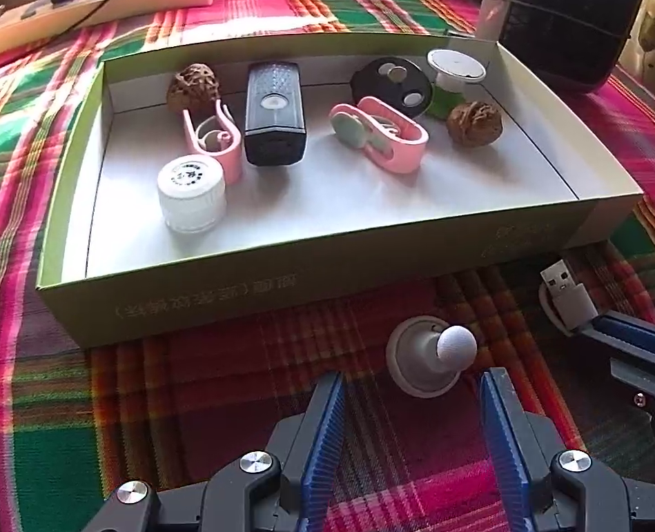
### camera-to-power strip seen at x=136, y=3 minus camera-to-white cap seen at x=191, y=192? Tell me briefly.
Around 6.2 inches deeper.

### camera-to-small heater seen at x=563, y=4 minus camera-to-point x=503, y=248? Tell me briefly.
Around 2.6 inches deeper.

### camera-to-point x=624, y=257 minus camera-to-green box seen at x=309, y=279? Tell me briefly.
Around 1.6 inches deeper.

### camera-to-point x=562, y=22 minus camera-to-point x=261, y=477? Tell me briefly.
Around 6.2 inches deeper.

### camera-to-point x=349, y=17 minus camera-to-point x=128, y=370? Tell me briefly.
Around 7.8 inches deeper.

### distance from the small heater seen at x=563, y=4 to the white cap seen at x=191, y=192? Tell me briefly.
approx 10.6 inches

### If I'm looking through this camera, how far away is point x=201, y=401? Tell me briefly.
Looks like 5.0 inches.

